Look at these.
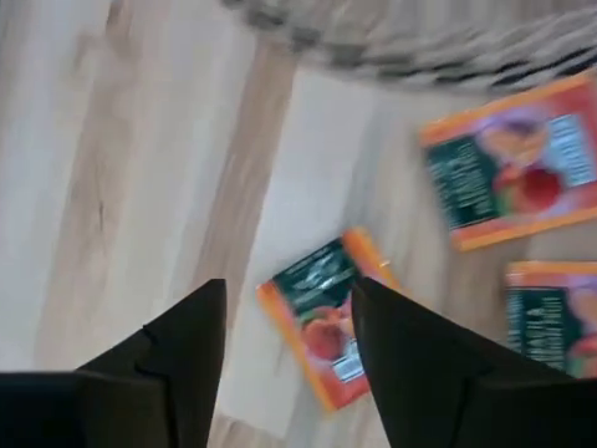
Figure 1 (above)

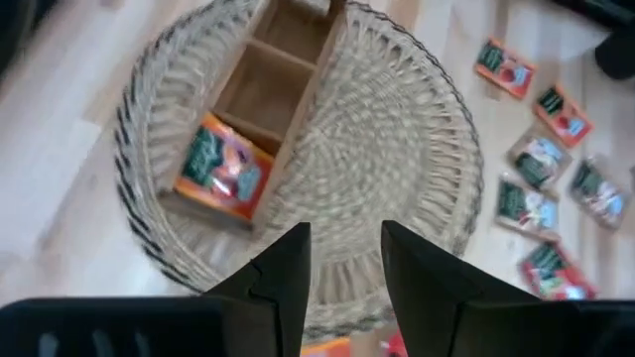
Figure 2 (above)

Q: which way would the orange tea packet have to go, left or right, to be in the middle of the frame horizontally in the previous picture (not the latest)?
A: left
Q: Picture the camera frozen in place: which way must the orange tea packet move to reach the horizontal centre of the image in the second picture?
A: right
